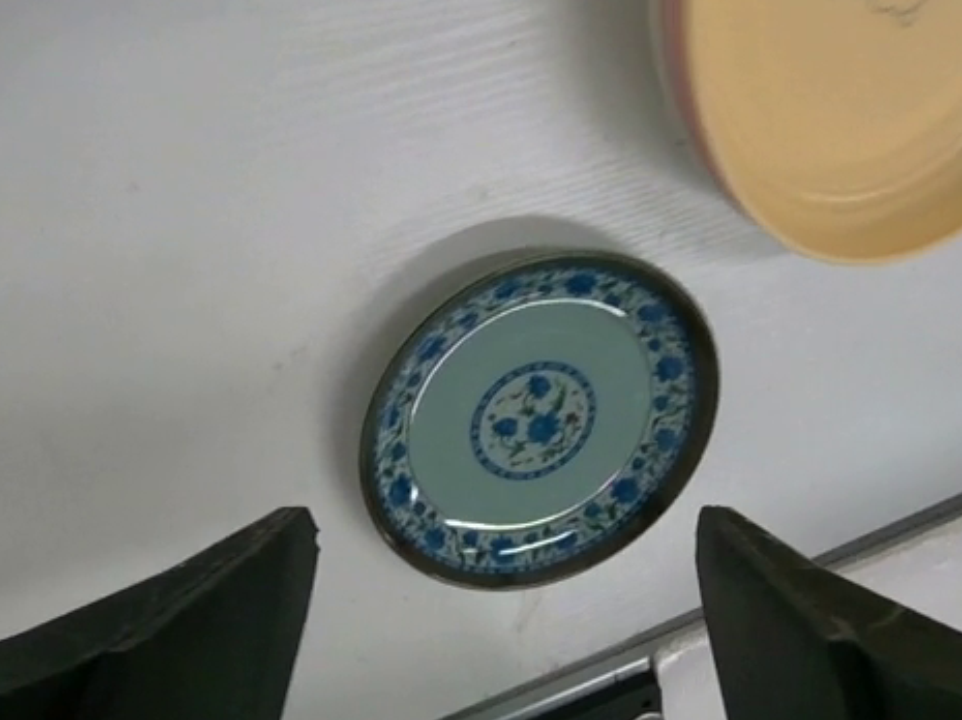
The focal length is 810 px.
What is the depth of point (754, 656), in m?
0.112
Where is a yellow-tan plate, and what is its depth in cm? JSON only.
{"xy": [872, 81], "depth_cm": 28.1}
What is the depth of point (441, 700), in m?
0.394
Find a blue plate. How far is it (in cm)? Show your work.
Location: (540, 418)
Opposite edges: (404, 557), (675, 286)
Span in pixels = √((675 − 404)² + (557 − 286)²) = 383 px
True span ≈ 14.7 cm
Depth = focal length × true span ÷ span in pixels = 810 × 14.7 ÷ 383 = 31.1 cm
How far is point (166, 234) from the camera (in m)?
0.241
